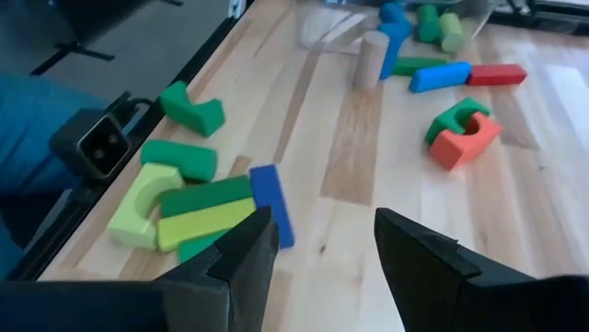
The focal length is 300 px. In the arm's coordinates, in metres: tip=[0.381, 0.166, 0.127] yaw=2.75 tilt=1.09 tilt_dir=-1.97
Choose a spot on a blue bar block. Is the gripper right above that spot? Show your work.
Blue bar block: at (436, 77)
Where the gripper would land: (310, 319)
Error right in the image ≈ 0.156 m
Error up in the image ≈ 0.261 m
Image right, in the arm's axes = (cos(yaw), sin(yaw)) = (cos(2.75), sin(2.75)) = (-0.924, 0.382)
Image up, in the arm's axes = (-sin(yaw), cos(yaw)) = (-0.382, -0.924)
Move = error right * image right + error up * image up = 0.156 * (-0.924, 0.382) + 0.261 * (-0.382, -0.924) = (-0.244, -0.182) m
Target = tip + move = (0.381, 0.166) + (-0.244, -0.182) = (0.137, -0.016) m
Length of the move = sqrt((-0.244)^2 + (-0.182)^2) = 0.304 m
Lined up (within 0.02 m)? 0.304 >= 0.02, so no
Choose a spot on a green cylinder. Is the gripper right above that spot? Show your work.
Green cylinder: at (453, 35)
Where the gripper would land: (310, 319)
Error right in the image ≈ 0.198 m
Error up in the image ≈ 0.345 m
Image right, in the arm's axes = (cos(yaw), sin(yaw)) = (cos(2.75), sin(2.75)) = (-0.924, 0.382)
Image up, in the arm's axes = (-sin(yaw), cos(yaw)) = (-0.382, -0.924)
Move = error right * image right + error up * image up = 0.198 * (-0.924, 0.382) + 0.345 * (-0.382, -0.924) = (-0.315, -0.243) m
Target = tip + move = (0.381, 0.166) + (-0.315, -0.243) = (0.066, -0.077) m
Length of the move = sqrt((-0.315)^2 + (-0.243)^2) = 0.398 m
Lined up (within 0.02 m)? 0.398 >= 0.02, so no
